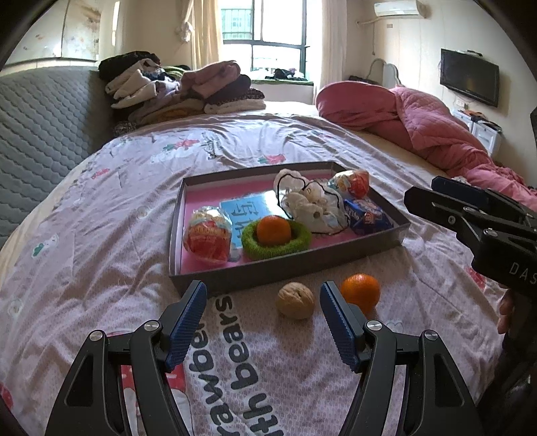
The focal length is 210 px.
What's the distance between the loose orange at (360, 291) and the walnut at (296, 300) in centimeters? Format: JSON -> {"estimate_cm": 5.9}
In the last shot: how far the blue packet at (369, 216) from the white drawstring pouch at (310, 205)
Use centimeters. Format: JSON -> {"estimate_cm": 8.2}
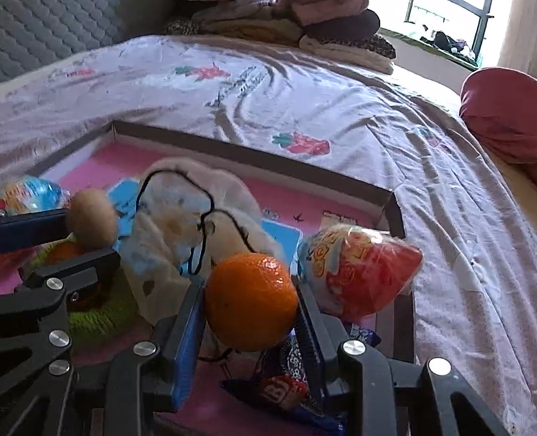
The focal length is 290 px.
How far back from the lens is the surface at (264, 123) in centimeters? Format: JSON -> {"estimate_cm": 37.5}
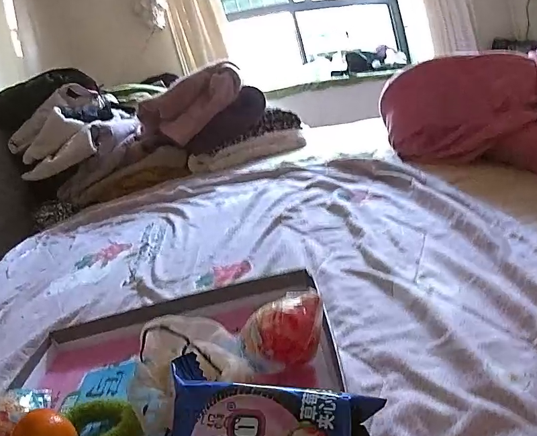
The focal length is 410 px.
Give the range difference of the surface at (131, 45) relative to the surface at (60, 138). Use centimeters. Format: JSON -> {"estimate_cm": 132.9}
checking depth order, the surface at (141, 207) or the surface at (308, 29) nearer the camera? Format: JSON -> {"estimate": "surface at (141, 207)"}
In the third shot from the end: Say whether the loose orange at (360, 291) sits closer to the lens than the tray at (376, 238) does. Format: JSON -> {"estimate": true}
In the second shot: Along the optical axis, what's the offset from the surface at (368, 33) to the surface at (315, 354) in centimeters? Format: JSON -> {"estimate_cm": -83.2}
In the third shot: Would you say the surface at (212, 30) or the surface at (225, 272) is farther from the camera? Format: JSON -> {"estimate": "surface at (212, 30)"}
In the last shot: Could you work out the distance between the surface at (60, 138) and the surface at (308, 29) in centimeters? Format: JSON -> {"estimate_cm": 268.4}
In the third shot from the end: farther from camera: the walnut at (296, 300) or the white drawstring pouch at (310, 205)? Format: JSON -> {"estimate": "white drawstring pouch"}
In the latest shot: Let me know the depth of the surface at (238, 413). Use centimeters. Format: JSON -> {"estimate_cm": 10.2}
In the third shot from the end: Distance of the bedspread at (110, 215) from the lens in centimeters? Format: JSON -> {"estimate_cm": 29.5}
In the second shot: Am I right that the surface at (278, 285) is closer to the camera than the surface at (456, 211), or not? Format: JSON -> {"estimate": true}
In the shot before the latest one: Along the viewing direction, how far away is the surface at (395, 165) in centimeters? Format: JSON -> {"estimate_cm": 35.2}
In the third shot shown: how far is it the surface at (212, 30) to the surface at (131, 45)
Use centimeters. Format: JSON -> {"estimate_cm": 57.5}
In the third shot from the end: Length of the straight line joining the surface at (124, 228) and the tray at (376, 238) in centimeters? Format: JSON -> {"estimate_cm": 35.2}
